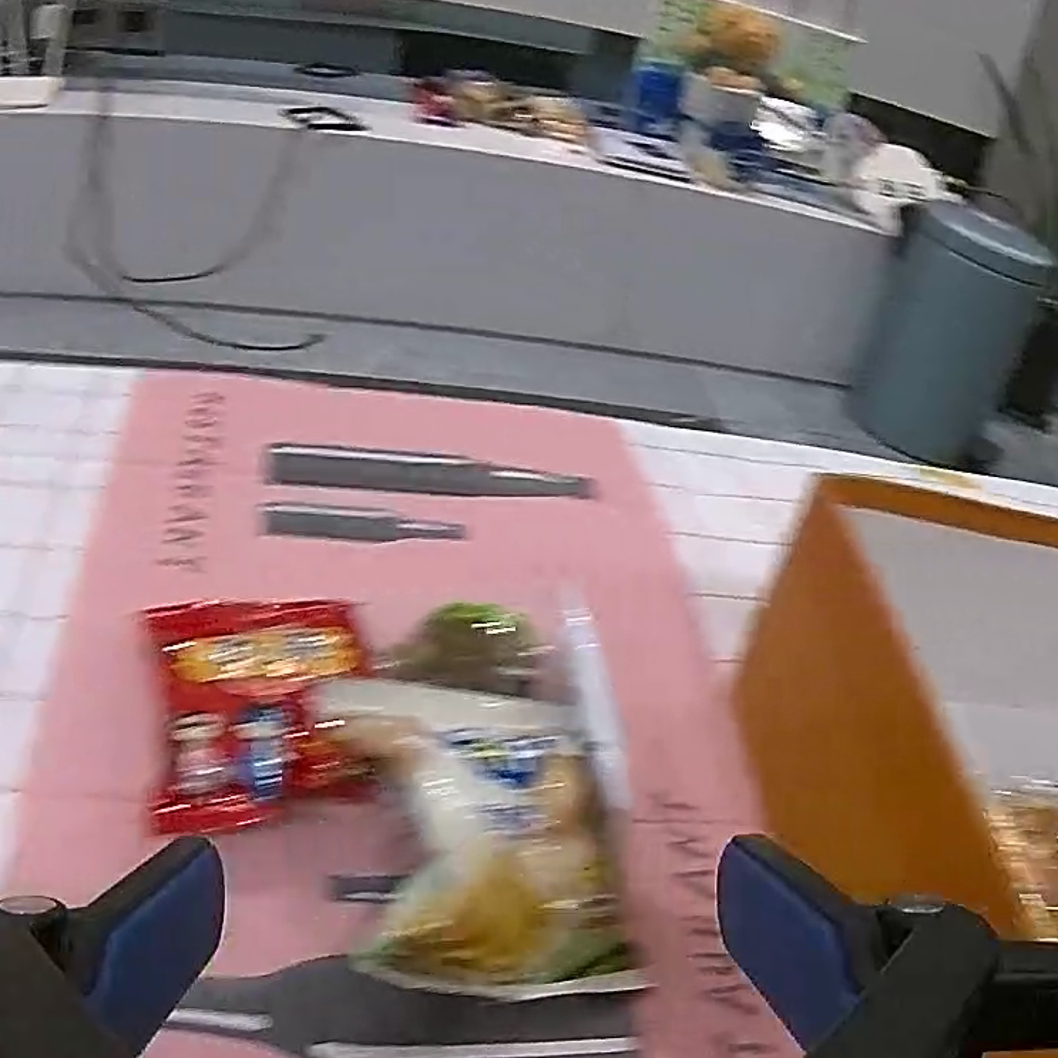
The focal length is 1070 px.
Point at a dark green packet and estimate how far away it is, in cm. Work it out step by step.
Location: (473, 642)
Edge pixels: (407, 638), (541, 655)
Size in the image = √((541 - 407)² + (655 - 638)²) = 135 px
Physical size ≈ 5.0 cm
Depth = focal length × physical size / size in the image = 1070 × 5.0 / 135 = 39.6 cm
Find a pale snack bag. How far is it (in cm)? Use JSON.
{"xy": [509, 842], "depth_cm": 31.8}
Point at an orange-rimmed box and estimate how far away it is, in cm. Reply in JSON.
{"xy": [843, 735], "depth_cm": 34.9}
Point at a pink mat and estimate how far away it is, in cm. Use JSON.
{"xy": [90, 732], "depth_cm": 37.9}
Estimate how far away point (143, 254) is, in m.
1.478
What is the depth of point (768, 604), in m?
0.430
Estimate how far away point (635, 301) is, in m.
1.626
